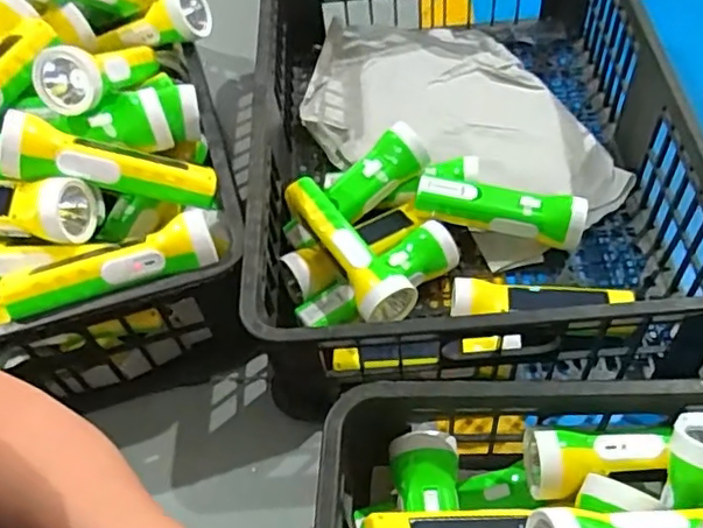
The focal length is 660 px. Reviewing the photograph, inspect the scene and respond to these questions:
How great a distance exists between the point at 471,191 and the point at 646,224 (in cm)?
19.3

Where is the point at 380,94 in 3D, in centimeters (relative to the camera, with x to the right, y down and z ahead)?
(3.7, -19.4, 83.9)

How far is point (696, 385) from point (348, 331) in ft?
0.81

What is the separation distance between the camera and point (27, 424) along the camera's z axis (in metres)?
0.32

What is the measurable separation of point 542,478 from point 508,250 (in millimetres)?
293

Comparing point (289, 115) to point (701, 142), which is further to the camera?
point (289, 115)

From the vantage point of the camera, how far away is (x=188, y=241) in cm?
54.0

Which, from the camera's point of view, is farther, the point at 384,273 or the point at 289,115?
the point at 289,115

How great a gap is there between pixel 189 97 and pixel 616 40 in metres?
0.47

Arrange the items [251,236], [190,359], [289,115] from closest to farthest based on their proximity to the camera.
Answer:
[251,236] → [190,359] → [289,115]

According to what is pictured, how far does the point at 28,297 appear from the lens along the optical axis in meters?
0.52

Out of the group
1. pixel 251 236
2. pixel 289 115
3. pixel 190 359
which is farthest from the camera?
pixel 289 115

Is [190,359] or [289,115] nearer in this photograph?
[190,359]

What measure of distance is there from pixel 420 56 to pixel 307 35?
0.494 ft

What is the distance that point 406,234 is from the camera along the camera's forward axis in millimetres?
666

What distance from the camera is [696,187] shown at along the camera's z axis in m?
0.59

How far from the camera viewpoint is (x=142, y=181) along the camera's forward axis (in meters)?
0.58

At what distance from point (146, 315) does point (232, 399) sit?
0.11m

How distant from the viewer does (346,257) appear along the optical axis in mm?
605

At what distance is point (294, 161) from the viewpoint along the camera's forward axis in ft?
2.64

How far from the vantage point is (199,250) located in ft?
1.78

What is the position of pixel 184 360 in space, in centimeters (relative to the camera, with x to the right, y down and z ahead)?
(-16.0, 9.8, 64.2)

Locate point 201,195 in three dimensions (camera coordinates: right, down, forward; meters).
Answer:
(-0.129, -0.054, 0.596)
